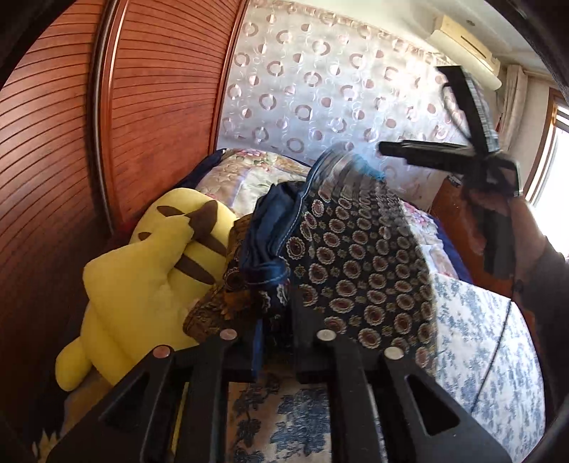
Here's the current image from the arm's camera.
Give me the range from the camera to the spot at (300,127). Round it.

Roughly 70 inches.

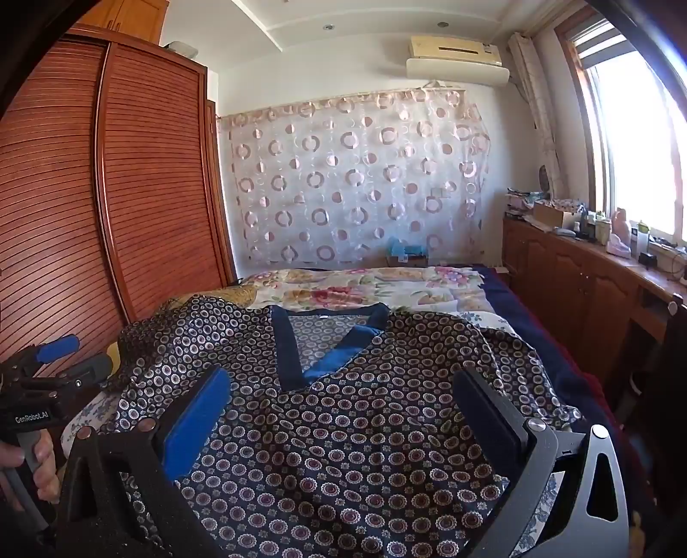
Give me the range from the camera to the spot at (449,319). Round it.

Roughly 14 inches.

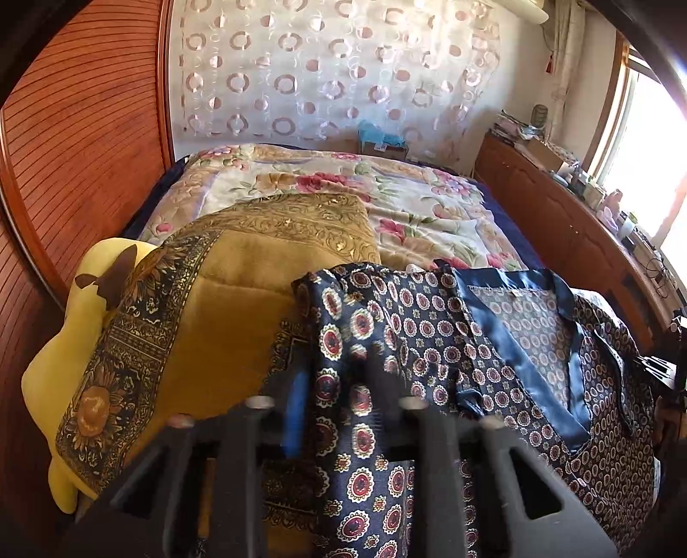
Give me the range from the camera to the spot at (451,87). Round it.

Roughly 55 inches.

